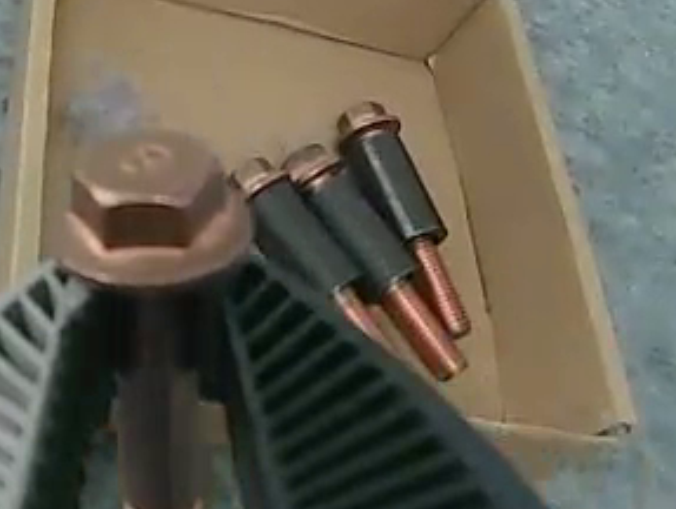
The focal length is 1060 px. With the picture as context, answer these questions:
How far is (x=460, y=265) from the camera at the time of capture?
1.176 ft

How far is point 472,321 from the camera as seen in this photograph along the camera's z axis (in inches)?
13.55

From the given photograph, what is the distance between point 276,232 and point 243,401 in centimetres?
21.5

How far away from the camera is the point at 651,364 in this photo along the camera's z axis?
38.4 centimetres

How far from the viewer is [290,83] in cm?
37.5

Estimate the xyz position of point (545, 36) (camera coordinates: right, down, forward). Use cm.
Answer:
(9.0, -9.5, 46.5)

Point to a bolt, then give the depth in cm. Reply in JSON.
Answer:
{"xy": [144, 210], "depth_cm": 11.2}

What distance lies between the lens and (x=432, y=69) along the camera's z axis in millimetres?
412

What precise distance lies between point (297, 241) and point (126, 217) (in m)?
0.20

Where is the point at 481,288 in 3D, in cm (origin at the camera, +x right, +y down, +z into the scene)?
(4.7, 1.1, 35.7)

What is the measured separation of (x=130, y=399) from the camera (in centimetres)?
12.5

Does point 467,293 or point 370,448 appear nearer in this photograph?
point 370,448

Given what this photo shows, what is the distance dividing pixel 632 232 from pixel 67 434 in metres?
0.35

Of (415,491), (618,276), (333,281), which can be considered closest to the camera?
(415,491)

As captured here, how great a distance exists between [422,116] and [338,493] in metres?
0.31

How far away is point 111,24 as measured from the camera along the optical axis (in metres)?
0.35

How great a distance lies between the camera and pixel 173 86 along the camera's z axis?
35.2 cm

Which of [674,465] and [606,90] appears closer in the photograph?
[674,465]
